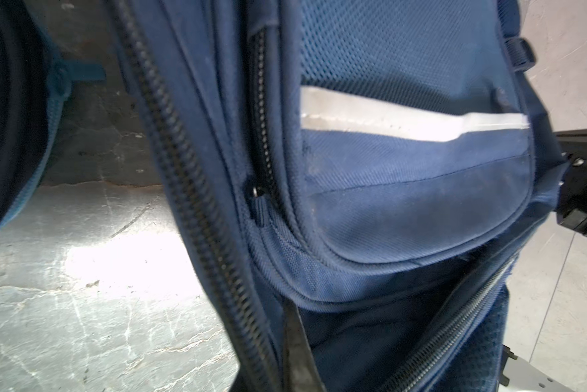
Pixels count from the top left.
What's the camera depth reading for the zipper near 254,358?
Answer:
Roughly 0.069 m from the viewpoint.
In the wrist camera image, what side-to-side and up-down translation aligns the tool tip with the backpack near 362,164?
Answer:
Just 0.030 m to the right and 0.061 m up.
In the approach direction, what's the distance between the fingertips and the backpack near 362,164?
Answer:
It's 0.013 m.
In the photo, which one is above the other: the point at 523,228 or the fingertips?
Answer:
The point at 523,228 appears above the fingertips in the photo.
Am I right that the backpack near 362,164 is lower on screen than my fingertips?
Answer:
No.
